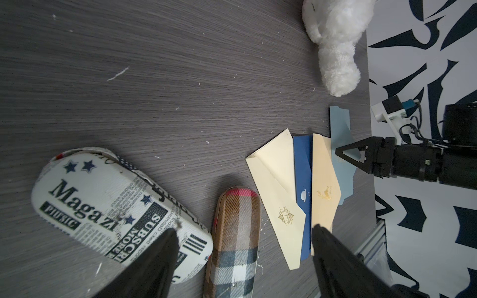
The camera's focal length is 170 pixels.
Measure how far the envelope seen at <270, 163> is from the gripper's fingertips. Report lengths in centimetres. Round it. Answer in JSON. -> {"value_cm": 19}
